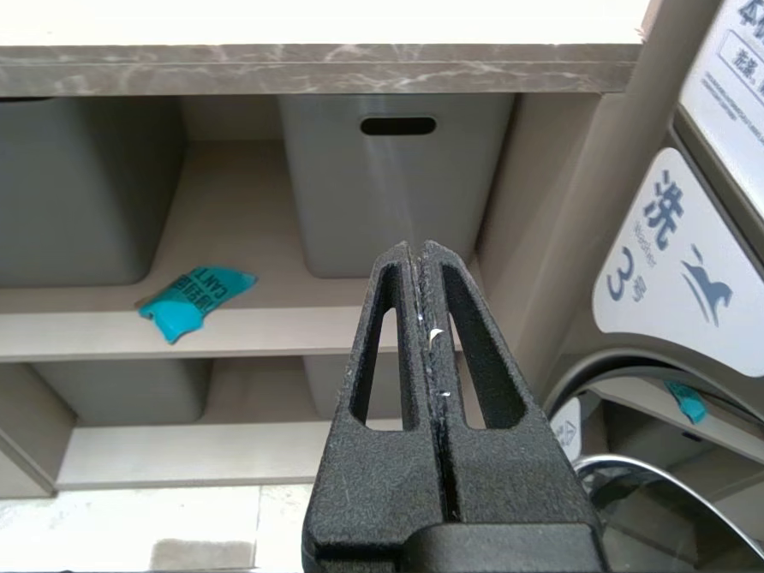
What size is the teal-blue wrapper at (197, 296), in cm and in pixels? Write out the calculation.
Physical size ~ 12.2 cm
Endpoints: (158, 327), (231, 270)
Apparent size = sqrt((231 - 158)**2 + (327 - 270)**2) = 93 px
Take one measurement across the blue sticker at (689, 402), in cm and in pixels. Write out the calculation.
Physical size ~ 2.8 cm
Endpoints: (676, 382), (701, 419)
Apparent size = sqrt((701 - 676)**2 + (419 - 382)**2) = 45 px
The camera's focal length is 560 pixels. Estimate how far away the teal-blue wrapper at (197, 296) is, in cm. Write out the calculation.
Depth = focal length * physical size / apparent size = 560 * 12.2 / 93 = 73.5 cm
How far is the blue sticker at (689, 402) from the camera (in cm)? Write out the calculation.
Depth = focal length * physical size / apparent size = 560 * 2.8 / 45 = 34.8 cm
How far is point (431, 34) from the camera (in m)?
0.372
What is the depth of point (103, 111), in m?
0.608
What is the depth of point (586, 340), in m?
0.450
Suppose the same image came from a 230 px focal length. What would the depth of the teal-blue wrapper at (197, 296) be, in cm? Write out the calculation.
Depth = focal length * physical size / apparent size = 230 * 12.2 / 93 = 30.2 cm
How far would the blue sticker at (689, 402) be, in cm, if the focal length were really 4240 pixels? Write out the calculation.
Depth = focal length * physical size / apparent size = 4240 * 2.8 / 45 = 263.8 cm
